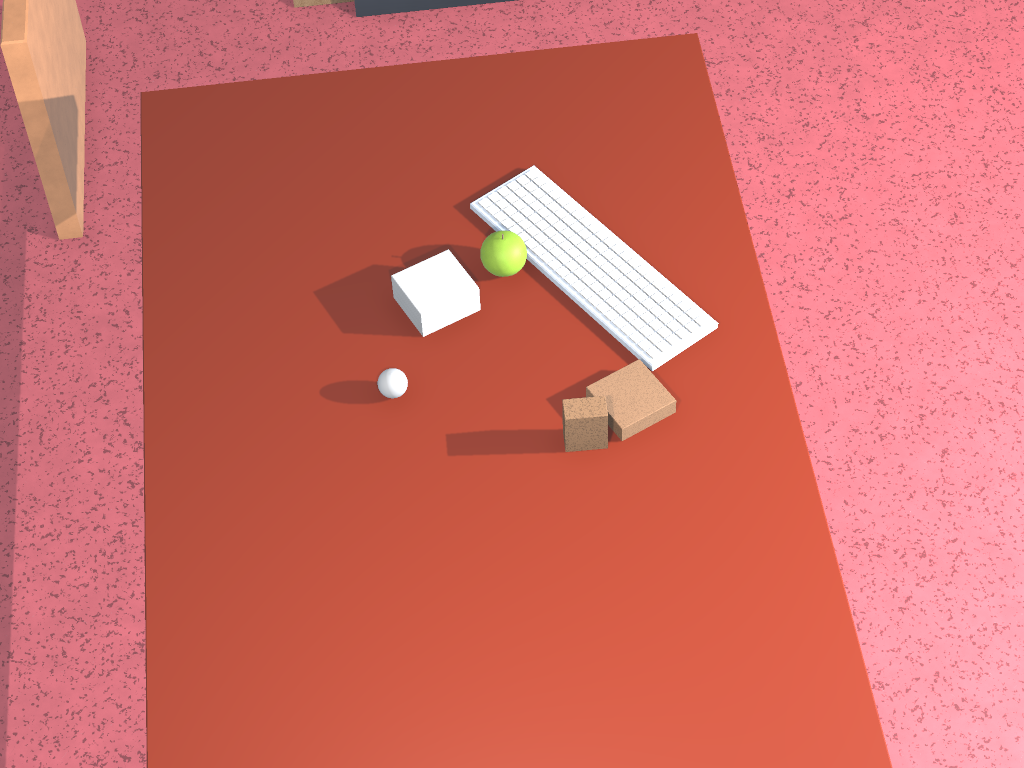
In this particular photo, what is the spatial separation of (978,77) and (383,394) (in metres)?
2.19

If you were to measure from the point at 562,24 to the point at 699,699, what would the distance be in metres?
2.47

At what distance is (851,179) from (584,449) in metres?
1.74

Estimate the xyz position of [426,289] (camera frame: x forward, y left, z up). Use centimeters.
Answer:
(303.7, 12.8, 14.1)

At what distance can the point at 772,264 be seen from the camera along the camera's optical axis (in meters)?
4.28

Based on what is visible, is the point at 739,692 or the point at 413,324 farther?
the point at 413,324

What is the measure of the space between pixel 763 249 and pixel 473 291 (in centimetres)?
141.3

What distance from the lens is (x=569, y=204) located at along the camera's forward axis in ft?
10.45

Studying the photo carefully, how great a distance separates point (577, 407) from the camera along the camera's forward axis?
2856 millimetres

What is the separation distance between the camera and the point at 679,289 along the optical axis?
10.137 ft

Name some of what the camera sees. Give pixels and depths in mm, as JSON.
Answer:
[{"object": "box", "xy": [585, 423], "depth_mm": 2855}]

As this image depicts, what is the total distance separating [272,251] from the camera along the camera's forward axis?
3.17m

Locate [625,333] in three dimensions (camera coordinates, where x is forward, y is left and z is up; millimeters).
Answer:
(3017, -168, 75)

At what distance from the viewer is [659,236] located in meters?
3.16

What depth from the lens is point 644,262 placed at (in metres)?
3.11

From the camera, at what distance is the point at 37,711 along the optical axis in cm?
366.8

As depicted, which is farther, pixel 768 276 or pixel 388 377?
pixel 768 276

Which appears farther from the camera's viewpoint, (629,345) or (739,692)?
(629,345)
